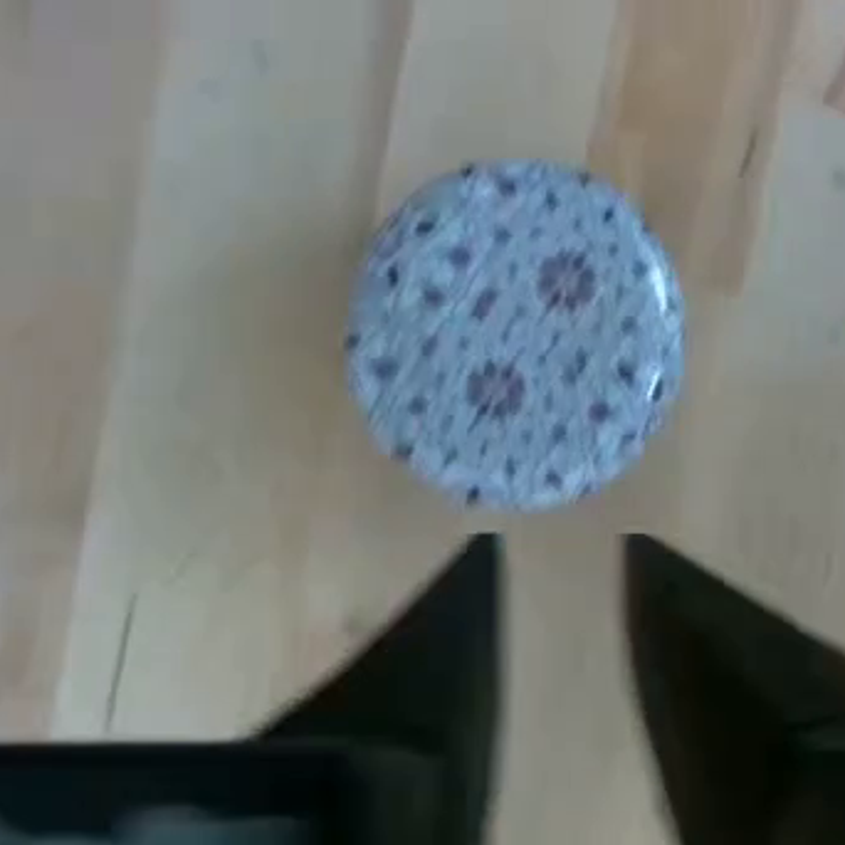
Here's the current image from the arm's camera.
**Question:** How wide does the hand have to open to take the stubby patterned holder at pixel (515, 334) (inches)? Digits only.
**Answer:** 2.0

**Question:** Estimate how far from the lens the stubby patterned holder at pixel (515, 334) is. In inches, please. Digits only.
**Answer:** 4.7

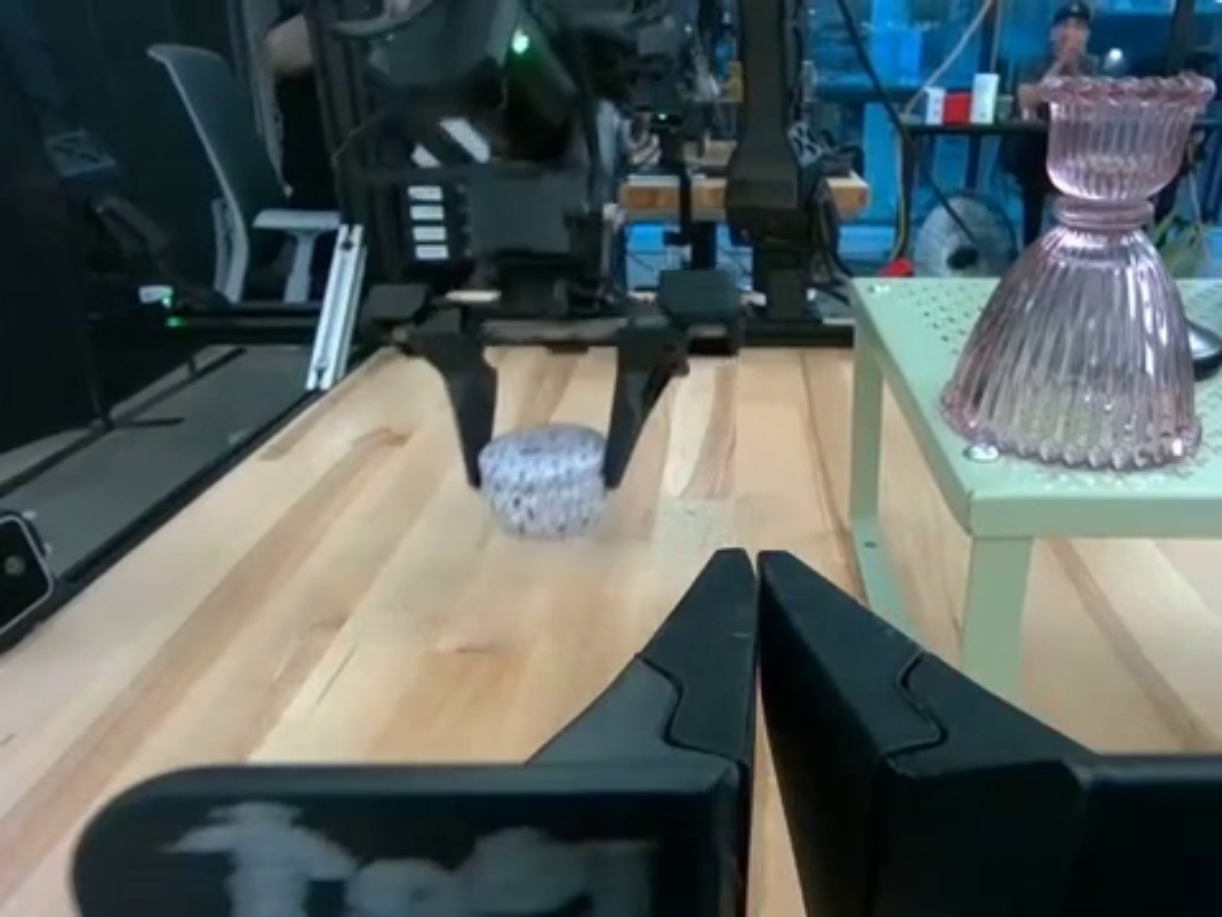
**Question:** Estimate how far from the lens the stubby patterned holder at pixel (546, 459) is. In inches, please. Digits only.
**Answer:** 14.8

